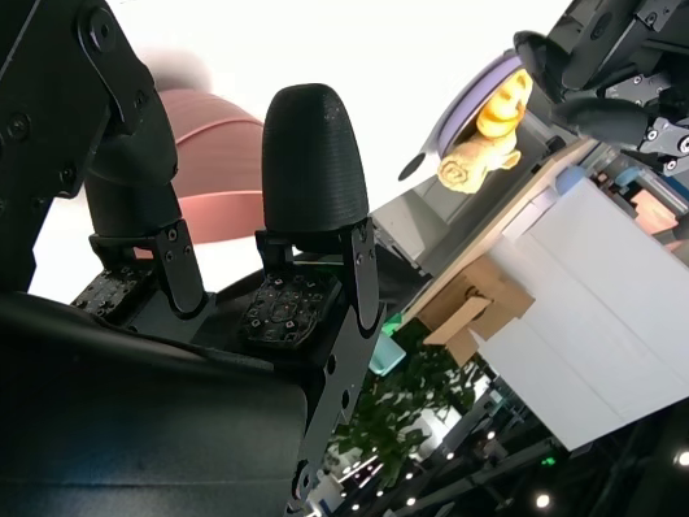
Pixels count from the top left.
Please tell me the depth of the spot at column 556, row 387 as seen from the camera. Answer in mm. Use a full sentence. From the viewpoint of this photo, the spot at column 556, row 387 is 2323 millimetres away.
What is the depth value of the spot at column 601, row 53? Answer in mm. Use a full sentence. In camera coordinates, the spot at column 601, row 53 has a depth of 237 millimetres.
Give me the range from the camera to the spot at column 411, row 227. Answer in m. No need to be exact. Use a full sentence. Relative to the camera, the spot at column 411, row 227 sits at a depth of 2.26 metres.
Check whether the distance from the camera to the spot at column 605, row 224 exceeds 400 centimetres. No
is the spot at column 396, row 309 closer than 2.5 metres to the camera Yes
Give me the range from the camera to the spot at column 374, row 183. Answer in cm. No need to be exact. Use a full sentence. In camera coordinates, the spot at column 374, row 183 has a depth of 73 centimetres.
